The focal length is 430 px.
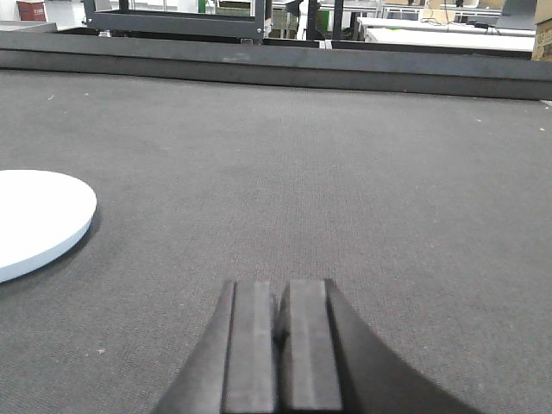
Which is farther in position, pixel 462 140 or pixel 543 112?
pixel 543 112

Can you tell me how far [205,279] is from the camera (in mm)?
338

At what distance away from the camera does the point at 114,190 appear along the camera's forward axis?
1.562ft

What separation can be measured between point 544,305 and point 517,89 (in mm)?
719

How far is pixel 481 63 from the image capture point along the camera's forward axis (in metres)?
0.897

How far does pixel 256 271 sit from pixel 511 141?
52.5 cm

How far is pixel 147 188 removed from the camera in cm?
48.4

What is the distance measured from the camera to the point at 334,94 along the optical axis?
0.910 m

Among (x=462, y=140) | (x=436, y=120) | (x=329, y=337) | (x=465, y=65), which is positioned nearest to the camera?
(x=329, y=337)

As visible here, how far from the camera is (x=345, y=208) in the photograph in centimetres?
46.3

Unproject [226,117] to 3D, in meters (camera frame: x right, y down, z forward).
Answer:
(-0.085, -0.130, 0.733)

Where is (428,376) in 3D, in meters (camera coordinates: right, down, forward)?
(0.097, 0.118, 0.275)

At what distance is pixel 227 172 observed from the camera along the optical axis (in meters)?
0.533

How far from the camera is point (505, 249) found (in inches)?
15.92

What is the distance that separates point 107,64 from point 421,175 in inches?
29.69

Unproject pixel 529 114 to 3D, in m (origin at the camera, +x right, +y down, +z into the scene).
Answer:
(0.480, -0.150, 0.815)

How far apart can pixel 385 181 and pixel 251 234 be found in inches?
8.13

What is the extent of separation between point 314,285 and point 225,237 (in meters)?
0.294

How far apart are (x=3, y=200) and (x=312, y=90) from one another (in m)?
0.656

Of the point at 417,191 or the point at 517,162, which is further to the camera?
the point at 517,162

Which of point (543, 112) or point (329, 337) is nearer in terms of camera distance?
point (329, 337)

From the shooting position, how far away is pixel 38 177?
1.507 ft

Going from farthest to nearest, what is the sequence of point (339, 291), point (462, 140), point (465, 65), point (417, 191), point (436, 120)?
1. point (465, 65)
2. point (436, 120)
3. point (462, 140)
4. point (417, 191)
5. point (339, 291)
